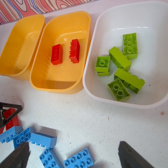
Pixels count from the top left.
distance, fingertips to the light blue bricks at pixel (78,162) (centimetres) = 17.0
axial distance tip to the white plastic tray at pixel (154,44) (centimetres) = 22.1
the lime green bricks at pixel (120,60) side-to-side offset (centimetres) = right by 12.0
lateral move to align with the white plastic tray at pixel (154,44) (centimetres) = right by 21.4
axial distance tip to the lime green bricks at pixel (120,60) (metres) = 0.190
